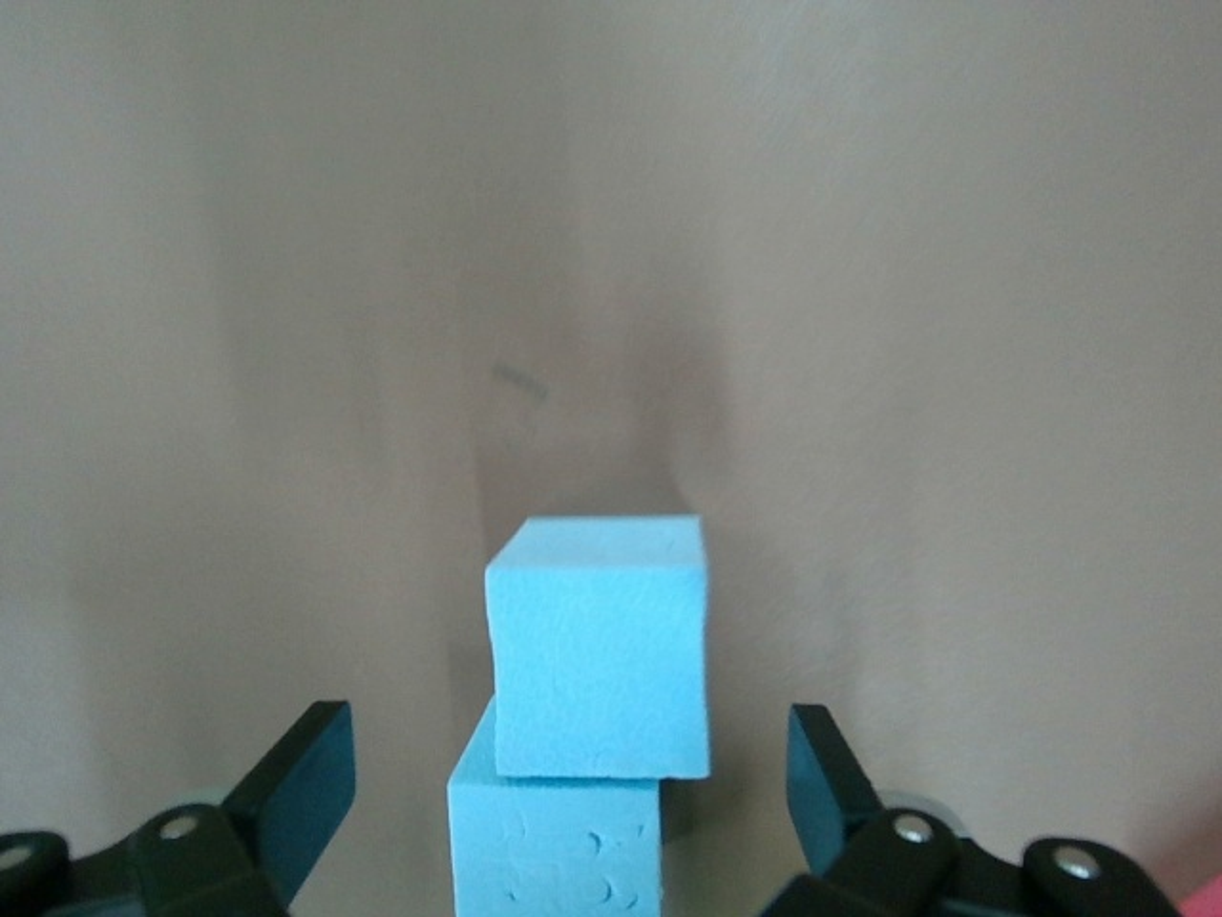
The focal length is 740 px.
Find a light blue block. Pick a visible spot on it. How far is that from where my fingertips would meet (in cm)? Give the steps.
Where the fingertips would meet: pixel (570, 746), depth ≈ 16.4 cm
Light blue block: pixel (596, 600), depth ≈ 19.4 cm
Ahead = object depth - fingertip depth = 19.4 - 16.4 = 3.0 cm
Right of the fingertips ≈ 0.5 cm
Down from the fingertips ≈ -2.7 cm
Distance = √(ahead² + right² + down²) = √(3.0² + 0.5² + (-2.7)²) = 4.1 cm
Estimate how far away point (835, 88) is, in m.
0.228
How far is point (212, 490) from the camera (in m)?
0.260
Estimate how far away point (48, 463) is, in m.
0.263
